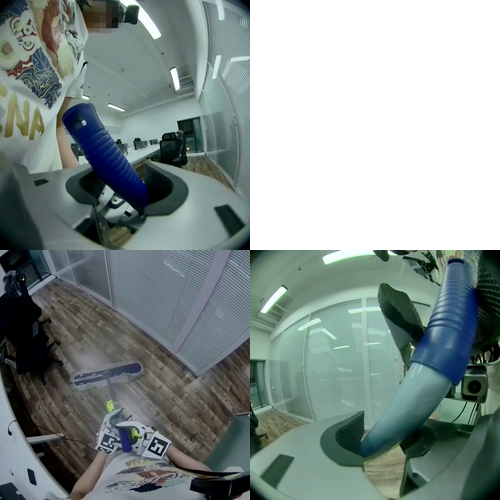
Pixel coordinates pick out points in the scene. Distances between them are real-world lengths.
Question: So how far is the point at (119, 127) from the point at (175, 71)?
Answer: 5.16 m

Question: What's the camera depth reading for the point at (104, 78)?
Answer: 2.77 m

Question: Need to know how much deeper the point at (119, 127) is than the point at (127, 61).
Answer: 3.95 m

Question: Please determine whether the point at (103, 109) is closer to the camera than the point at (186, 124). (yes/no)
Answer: no

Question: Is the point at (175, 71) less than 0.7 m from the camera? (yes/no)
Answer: no

